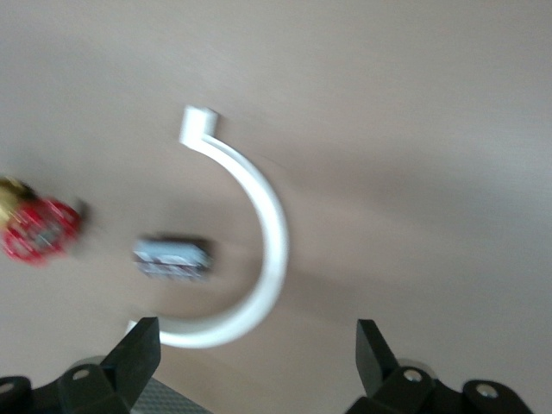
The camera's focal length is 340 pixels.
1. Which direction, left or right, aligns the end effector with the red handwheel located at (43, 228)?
left
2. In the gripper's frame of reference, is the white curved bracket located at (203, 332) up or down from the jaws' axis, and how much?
42 mm down
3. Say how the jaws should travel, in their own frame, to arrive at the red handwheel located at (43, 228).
158 mm left, then 43 mm up, then 77 mm forward
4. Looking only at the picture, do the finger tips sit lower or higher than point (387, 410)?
higher
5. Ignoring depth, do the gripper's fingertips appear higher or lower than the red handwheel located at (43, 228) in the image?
lower
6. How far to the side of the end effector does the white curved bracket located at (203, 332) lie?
49 mm left
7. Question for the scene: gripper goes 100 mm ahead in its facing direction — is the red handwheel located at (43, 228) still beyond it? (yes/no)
no
